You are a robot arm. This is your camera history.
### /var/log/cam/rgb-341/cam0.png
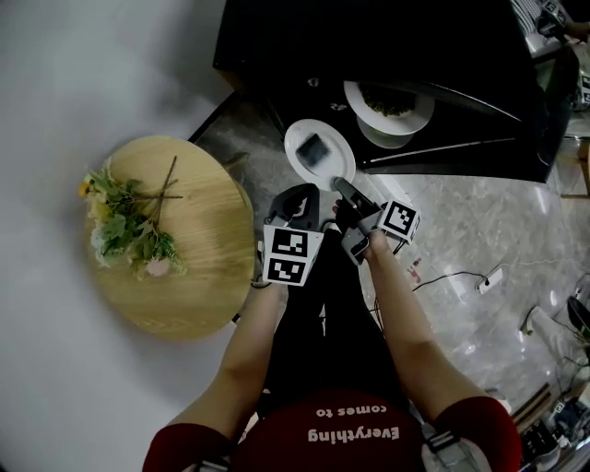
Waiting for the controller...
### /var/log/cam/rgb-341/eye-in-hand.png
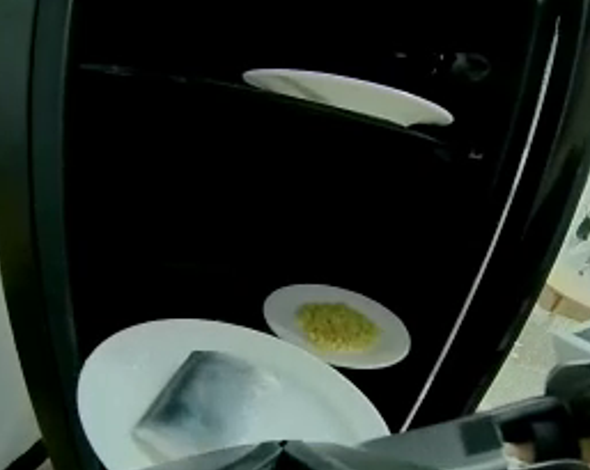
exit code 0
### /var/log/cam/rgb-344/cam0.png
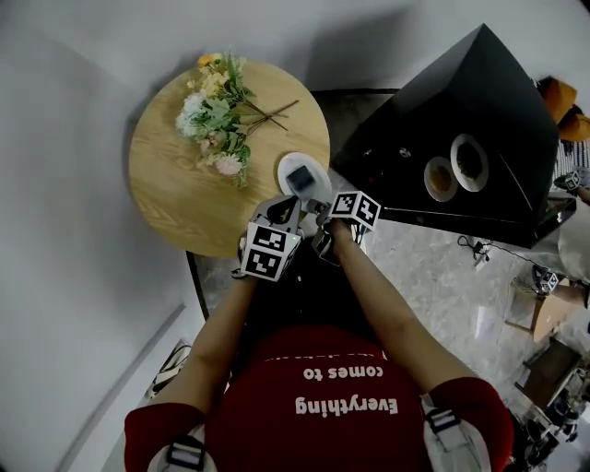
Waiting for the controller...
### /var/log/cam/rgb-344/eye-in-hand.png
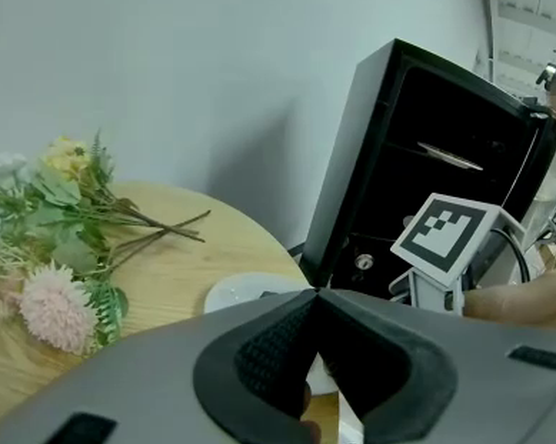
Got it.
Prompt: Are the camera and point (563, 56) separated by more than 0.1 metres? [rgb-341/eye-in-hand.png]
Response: yes

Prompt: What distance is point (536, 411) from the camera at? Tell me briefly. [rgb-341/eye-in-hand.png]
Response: The depth is 0.123 metres.

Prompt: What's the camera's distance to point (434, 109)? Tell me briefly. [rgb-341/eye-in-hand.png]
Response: I'd say 0.196 metres.

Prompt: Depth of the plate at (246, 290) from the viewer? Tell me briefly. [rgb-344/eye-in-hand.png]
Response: Approximately 0.247 metres.

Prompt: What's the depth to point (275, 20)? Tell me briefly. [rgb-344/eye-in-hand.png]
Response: About 0.451 metres.

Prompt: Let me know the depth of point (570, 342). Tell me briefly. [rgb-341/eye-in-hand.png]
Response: Estimated at 0.146 metres.

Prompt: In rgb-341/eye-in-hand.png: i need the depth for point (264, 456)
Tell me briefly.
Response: It's roughly 0.089 metres from the lens.

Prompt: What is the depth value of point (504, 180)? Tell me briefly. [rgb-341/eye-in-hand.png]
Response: Point (504, 180) sits about 0.286 metres away.

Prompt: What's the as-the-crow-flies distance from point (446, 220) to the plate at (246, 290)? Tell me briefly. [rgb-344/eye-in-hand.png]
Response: approx 0.210 metres

